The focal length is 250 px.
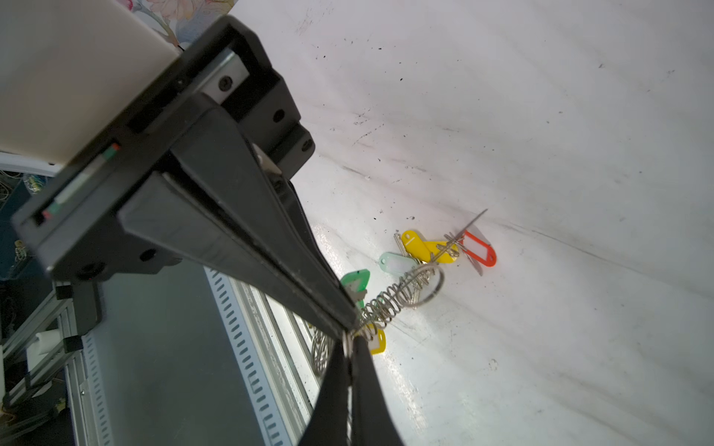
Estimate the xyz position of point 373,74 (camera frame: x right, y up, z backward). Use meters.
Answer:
(0.036, 0.174, -0.340)

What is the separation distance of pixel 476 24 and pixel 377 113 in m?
0.147

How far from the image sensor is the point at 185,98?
9.0cm

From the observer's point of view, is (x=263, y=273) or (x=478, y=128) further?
(x=478, y=128)

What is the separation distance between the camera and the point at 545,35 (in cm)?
26.8

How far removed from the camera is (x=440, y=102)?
0.989 ft

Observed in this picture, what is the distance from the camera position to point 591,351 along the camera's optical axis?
0.737ft

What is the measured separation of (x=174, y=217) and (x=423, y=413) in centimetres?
31.0

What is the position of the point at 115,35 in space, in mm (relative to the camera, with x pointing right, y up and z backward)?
(-67, 48, -72)

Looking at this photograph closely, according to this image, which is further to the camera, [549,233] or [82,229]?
[549,233]

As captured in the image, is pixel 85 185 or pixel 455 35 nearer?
pixel 85 185

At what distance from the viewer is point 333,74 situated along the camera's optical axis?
0.365 meters

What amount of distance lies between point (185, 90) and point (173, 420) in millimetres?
521

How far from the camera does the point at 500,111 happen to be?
0.276m

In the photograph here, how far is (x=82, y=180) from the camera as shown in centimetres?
8.1

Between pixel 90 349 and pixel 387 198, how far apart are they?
0.664 meters

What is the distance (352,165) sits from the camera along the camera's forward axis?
33.6 cm

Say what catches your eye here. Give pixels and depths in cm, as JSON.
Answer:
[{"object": "lowest tags", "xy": [424, 246], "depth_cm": 28.8}]
